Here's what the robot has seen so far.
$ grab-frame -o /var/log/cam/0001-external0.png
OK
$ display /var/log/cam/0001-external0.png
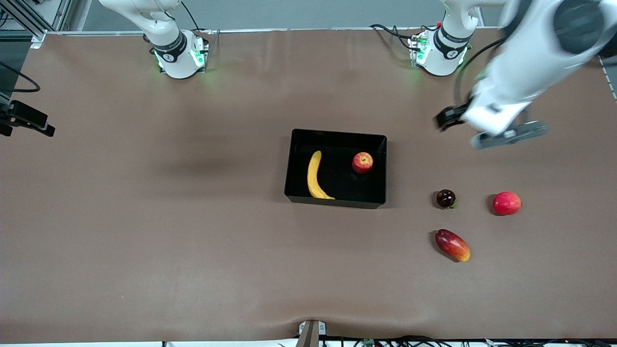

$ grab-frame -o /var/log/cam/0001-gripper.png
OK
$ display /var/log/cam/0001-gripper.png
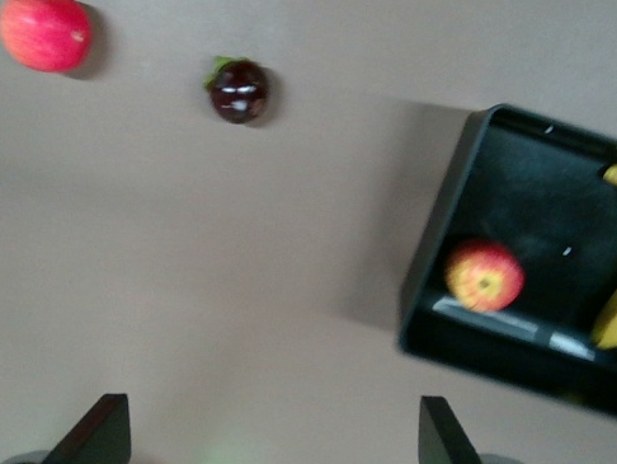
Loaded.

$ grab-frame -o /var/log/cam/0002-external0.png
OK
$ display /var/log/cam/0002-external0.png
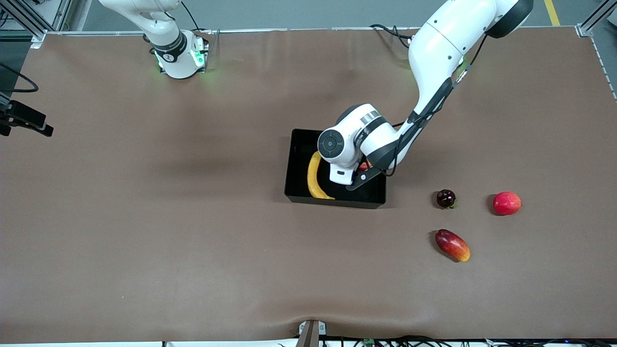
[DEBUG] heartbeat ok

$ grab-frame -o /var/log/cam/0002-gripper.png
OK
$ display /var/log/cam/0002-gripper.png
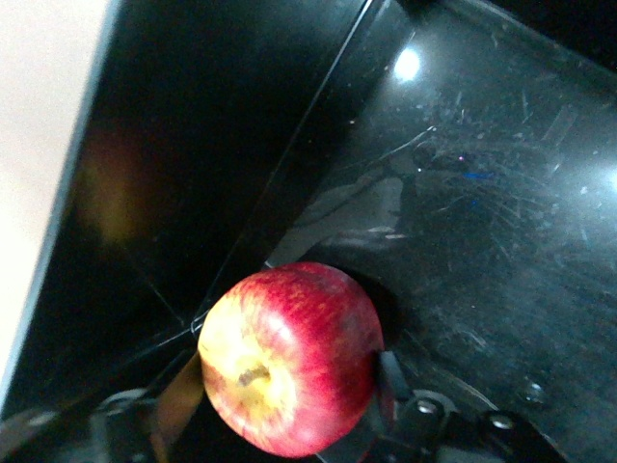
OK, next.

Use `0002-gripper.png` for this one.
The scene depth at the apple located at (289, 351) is 0.13 metres.
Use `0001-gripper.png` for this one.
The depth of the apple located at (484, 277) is 0.47 metres.
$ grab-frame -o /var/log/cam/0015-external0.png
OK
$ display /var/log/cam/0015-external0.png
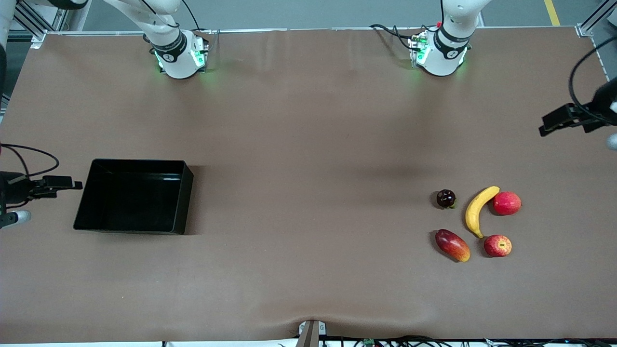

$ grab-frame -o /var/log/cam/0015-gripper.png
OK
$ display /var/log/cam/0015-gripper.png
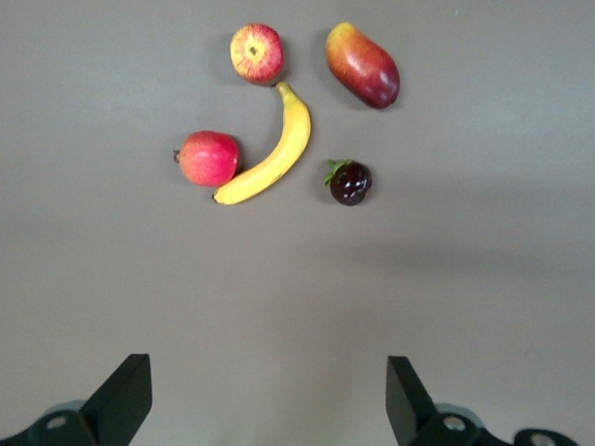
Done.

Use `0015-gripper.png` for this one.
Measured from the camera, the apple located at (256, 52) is 0.50 metres away.
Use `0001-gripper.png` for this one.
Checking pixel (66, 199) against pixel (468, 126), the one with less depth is pixel (468, 126).
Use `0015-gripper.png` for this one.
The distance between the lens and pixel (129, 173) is 0.59 metres.
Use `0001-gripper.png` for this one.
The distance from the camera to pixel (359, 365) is 0.59 metres.
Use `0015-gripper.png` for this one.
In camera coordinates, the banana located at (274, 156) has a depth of 0.55 metres.
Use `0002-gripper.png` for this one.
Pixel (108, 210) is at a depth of 0.12 metres.
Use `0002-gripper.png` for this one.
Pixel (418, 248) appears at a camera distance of 0.16 metres.
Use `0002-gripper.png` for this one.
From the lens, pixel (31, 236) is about 0.29 metres away.
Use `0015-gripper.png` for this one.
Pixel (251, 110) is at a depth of 0.57 metres.
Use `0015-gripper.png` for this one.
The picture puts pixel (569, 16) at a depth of 0.54 metres.
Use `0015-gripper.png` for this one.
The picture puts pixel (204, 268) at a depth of 0.62 metres.
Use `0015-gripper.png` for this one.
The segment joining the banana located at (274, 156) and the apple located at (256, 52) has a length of 0.13 metres.
